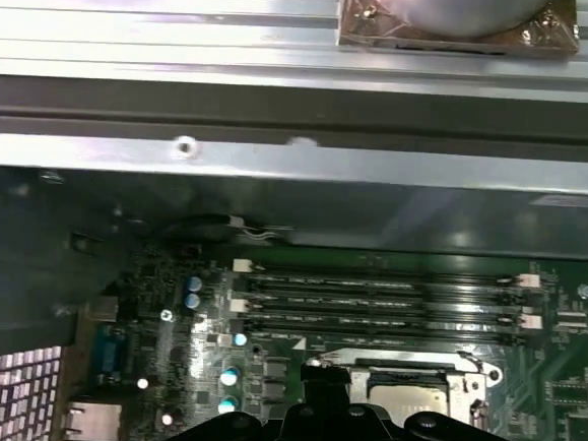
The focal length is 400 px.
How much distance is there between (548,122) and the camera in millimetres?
77

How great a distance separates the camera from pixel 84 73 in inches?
10.45

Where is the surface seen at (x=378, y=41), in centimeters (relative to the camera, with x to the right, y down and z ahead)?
(5.6, -11.9, 26.8)

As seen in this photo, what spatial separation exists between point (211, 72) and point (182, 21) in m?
0.044

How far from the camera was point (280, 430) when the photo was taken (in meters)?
0.110

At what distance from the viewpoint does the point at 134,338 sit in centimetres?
21.8

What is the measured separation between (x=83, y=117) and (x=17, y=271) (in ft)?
0.219

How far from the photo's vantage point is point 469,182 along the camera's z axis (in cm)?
7.7

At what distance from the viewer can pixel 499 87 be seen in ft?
0.865

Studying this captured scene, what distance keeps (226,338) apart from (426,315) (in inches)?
4.24

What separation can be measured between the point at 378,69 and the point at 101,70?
182 millimetres

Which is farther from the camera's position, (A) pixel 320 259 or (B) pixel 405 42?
(B) pixel 405 42

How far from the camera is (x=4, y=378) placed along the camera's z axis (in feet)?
0.485

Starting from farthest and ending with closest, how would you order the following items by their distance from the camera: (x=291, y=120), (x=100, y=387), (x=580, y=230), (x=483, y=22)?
(x=483, y=22)
(x=100, y=387)
(x=580, y=230)
(x=291, y=120)

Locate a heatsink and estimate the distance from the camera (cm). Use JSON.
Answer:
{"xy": [453, 12], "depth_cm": 25.4}

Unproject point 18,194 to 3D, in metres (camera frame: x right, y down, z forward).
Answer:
(-0.074, -0.007, 0.109)

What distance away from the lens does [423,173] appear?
0.077 m

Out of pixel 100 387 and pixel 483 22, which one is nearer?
pixel 100 387
